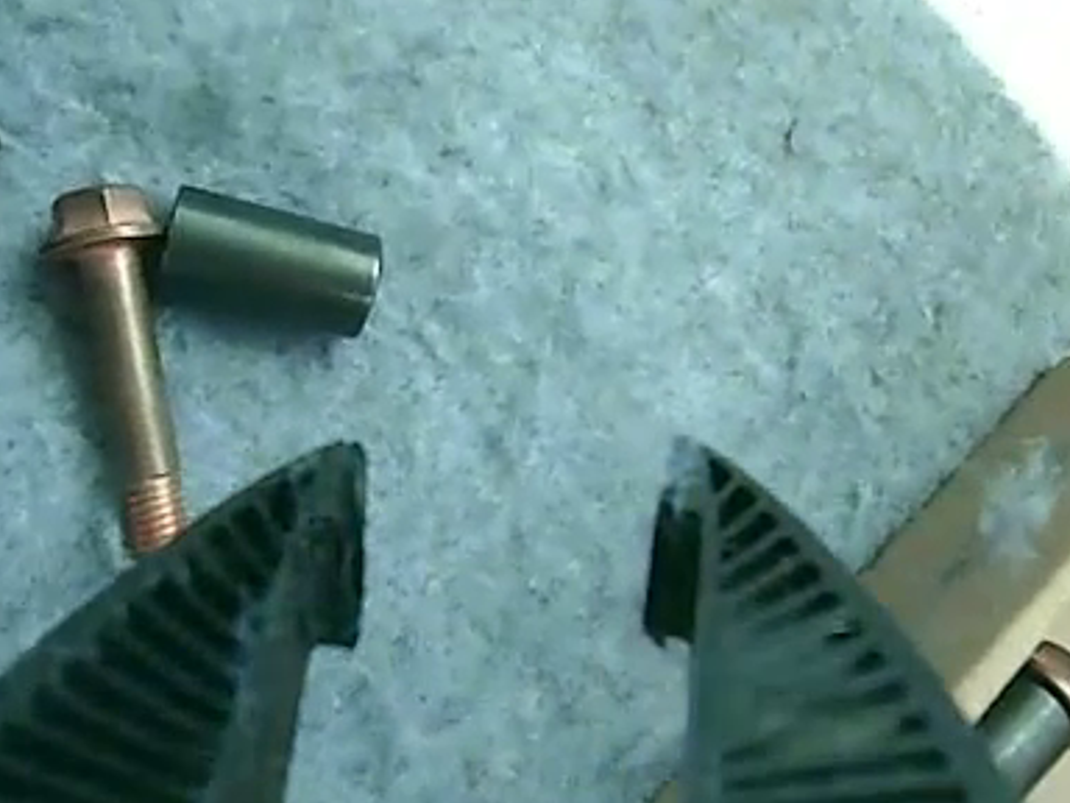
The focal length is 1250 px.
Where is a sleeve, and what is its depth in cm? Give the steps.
Position in the image: (271, 260)
Edge pixels: (164, 240), (375, 292)
Size in pixels = sqrt((375 - 164)^2 + (292 - 240)^2) = 217 px
Real size: about 3.4 cm
Distance = focal length * real size / size in pixels = 1250 * 3.4 / 217 = 19.6 cm
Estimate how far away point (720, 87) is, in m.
0.252
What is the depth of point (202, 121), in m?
0.215
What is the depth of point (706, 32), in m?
0.254
